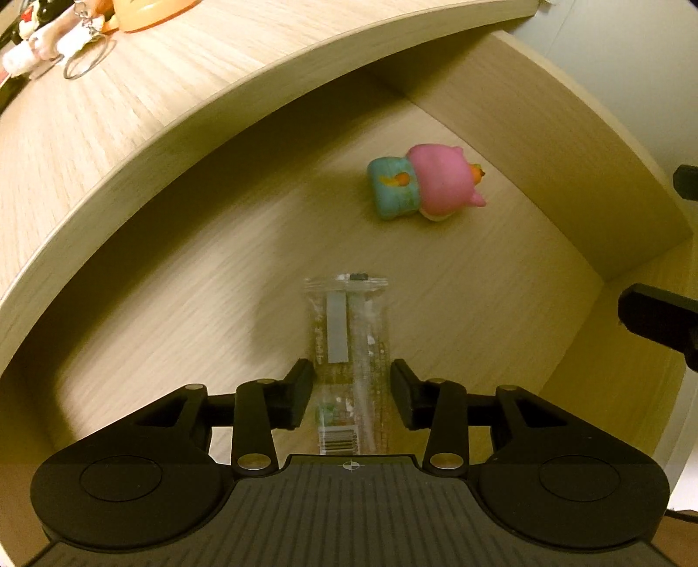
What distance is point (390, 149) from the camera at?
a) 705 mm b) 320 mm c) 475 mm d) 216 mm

d

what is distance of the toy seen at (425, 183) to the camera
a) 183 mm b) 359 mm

a

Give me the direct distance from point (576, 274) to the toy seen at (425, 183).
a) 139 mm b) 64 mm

a

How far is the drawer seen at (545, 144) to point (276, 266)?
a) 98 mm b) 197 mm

b

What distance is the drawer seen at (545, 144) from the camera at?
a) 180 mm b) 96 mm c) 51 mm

a

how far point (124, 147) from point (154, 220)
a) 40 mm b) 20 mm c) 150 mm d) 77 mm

c

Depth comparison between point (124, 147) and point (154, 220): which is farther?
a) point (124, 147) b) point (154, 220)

b

